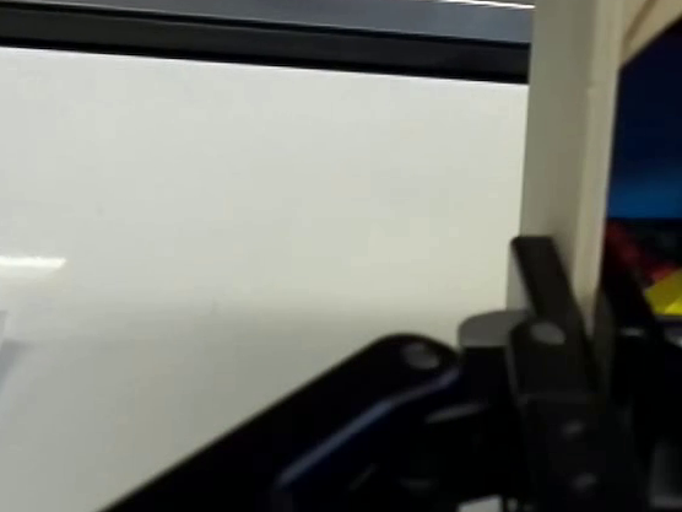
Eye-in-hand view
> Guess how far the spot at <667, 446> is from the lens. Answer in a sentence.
From where the picture was taken, the spot at <667, 446> is about 0.119 metres away.
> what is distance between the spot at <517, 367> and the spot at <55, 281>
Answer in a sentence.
A straight line from the spot at <517, 367> to the spot at <55, 281> would be 0.260 metres long.
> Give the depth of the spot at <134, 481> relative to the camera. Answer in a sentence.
The distance between the lens and the spot at <134, 481> is 0.362 metres.
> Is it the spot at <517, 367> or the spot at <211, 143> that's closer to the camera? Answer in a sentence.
Comparing the spot at <517, 367> and the spot at <211, 143>, the smaller distance from the camera belongs to the spot at <517, 367>.
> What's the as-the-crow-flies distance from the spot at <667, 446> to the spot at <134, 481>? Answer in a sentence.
The spot at <667, 446> and the spot at <134, 481> sit about 0.280 metres from each other.
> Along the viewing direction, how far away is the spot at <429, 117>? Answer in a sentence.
The estimated depth of the spot at <429, 117> from the camera is 0.363 metres.
